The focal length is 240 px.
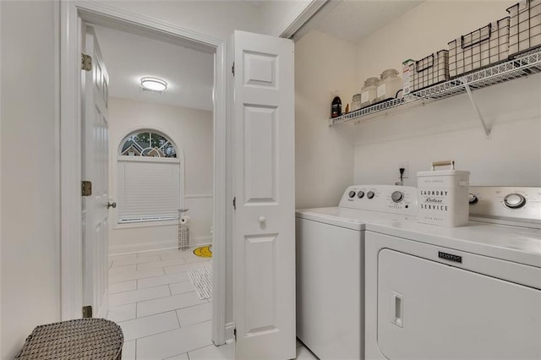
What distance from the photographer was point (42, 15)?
1.16 m

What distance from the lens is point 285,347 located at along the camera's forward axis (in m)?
1.54

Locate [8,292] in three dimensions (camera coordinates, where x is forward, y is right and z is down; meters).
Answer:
(0.87, -0.95, 0.41)

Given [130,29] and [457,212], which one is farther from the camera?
[130,29]

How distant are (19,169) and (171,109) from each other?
11.6 feet

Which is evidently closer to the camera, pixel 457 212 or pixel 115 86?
pixel 457 212

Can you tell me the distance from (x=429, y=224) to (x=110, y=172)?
420 cm

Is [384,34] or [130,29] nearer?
[130,29]

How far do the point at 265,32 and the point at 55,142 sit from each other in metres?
1.53

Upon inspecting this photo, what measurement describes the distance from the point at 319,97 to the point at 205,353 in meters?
2.11

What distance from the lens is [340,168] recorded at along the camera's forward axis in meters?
2.14

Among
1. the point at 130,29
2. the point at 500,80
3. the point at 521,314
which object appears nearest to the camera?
the point at 521,314

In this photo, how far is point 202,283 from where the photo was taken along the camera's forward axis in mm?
2709

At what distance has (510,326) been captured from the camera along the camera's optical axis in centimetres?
72

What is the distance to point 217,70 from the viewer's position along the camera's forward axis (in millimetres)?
1719

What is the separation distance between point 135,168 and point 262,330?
350cm

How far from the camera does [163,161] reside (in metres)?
4.17

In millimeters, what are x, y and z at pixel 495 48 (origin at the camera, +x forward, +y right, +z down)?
(1135, 1071, -625)

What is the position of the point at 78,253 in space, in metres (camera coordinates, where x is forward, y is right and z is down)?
(1.36, -1.10, 0.42)

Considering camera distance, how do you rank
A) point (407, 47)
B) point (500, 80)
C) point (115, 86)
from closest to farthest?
1. point (500, 80)
2. point (407, 47)
3. point (115, 86)

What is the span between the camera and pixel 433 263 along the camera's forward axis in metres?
0.90

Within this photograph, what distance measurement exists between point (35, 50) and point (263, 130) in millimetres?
1154

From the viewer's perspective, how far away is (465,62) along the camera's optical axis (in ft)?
4.09
